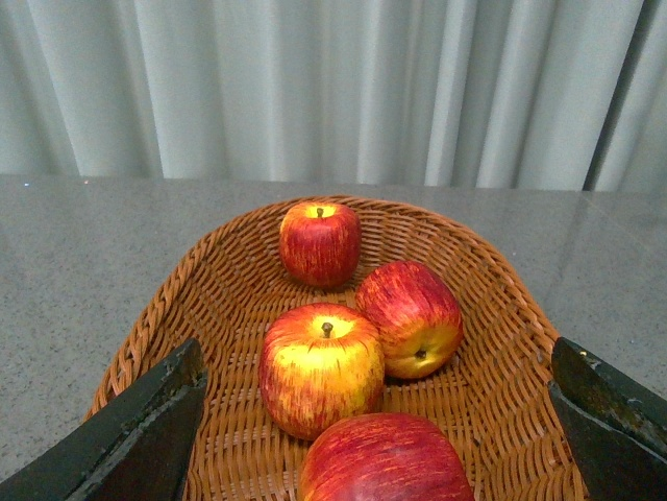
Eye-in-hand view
Taking depth into account, the point at (x=600, y=403) and the point at (x=602, y=418) are 0.3 cm apart.
Seen from the camera, the point at (x=512, y=58) lies further off than the point at (x=427, y=458) by about 38.6 cm.
The vector from the point at (x=565, y=249) to the point at (x=512, y=58) has a length of 26.5 cm.
The point at (x=223, y=108) sits 61.4 cm from the camera.
From the lens, the point at (x=600, y=403) is about 8.0 cm away.
